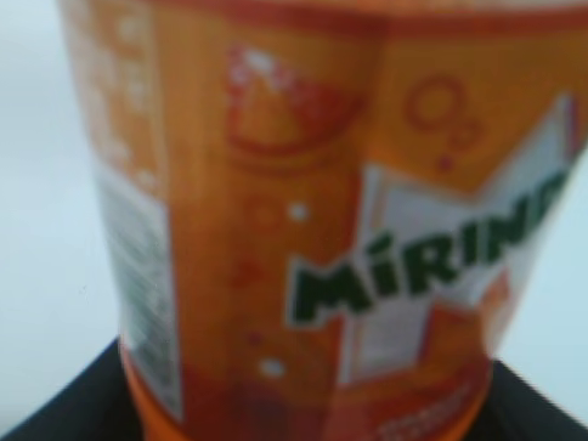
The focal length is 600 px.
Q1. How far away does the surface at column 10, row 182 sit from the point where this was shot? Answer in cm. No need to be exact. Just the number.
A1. 26

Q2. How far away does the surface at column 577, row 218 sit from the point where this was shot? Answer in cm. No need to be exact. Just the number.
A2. 28

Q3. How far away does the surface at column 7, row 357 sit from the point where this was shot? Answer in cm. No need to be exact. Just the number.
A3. 20

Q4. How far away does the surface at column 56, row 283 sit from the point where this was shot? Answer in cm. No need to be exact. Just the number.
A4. 22

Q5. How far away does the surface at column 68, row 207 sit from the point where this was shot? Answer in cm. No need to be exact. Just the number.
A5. 26

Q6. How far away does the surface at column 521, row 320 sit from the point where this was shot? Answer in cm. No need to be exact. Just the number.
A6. 23

